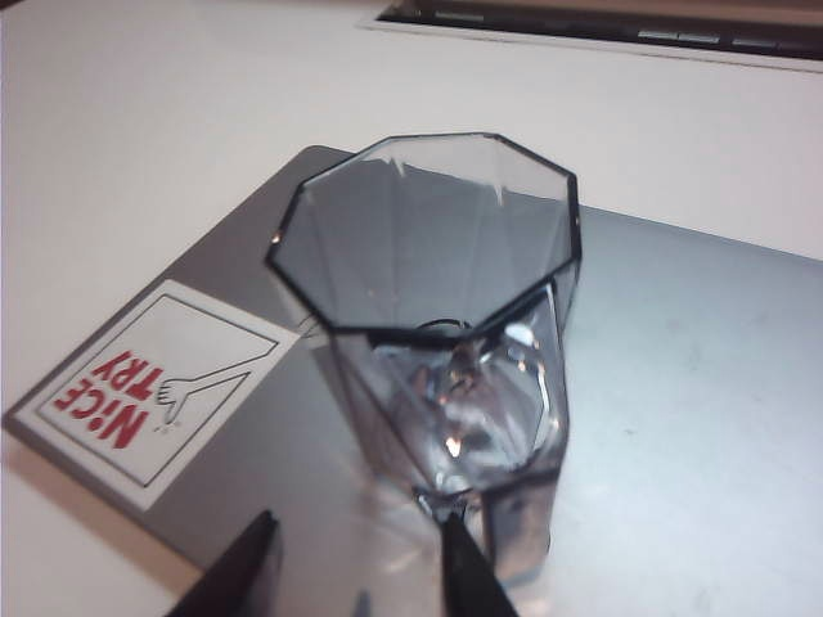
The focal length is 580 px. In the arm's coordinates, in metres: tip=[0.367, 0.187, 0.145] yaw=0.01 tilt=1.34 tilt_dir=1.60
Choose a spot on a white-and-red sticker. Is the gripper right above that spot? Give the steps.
White-and-red sticker: pixel (144, 399)
Spot straight below the gripper: below the picture
Error right in the picture ~ -0.123 m
Error up in the picture ~ 0.107 m
Picture right, in the arm's axes = (cos(yaw), sin(yaw)) = (cos(0.01), sin(0.01)) = (1.000, 0.010)
Picture up, in the arm's axes = (-sin(yaw), cos(yaw)) = (-0.010, 1.000)
Move = error right * picture right + error up * picture up = -0.123 * (1.000, 0.010) + 0.107 * (-0.010, 1.000) = (-0.124, 0.106) m
Goal = tip + move = (0.367, 0.187) + (-0.124, 0.106) = (0.243, 0.293) m
Distance to move = sqrt((-0.124)**2 + 0.106**2) = 0.163 m
Lined up (within 0.02 m)? 0.163 >= 0.02, so no
